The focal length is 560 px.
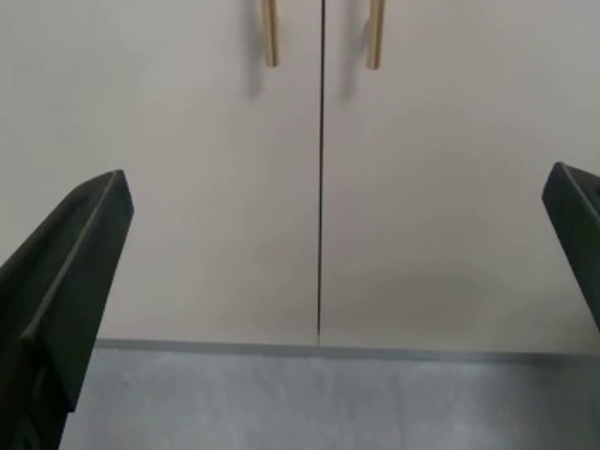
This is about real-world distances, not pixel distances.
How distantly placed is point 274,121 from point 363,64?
0.291 feet

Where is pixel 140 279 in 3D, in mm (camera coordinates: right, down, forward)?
(-176, 59, 622)

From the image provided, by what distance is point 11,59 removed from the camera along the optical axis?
0.44m

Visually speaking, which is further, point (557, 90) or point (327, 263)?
point (327, 263)

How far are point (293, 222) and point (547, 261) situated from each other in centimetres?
27.3

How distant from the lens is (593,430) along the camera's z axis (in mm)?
752

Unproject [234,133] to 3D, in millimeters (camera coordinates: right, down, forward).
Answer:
(-56, -79, 480)

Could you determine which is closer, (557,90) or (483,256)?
(557,90)

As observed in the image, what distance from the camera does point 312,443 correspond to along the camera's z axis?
742mm

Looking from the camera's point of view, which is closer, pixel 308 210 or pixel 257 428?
pixel 308 210

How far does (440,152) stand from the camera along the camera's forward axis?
491 mm

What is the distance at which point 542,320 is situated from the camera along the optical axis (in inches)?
26.27

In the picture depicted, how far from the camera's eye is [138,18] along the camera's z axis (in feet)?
1.35

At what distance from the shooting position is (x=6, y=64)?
44.2 cm

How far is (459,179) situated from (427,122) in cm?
7.4

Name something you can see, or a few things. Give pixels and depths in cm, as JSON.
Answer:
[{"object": "cabinet doors", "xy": [439, 153], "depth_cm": 49.3}]

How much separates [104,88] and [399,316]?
1.342 ft

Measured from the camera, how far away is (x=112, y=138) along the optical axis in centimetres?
48.9
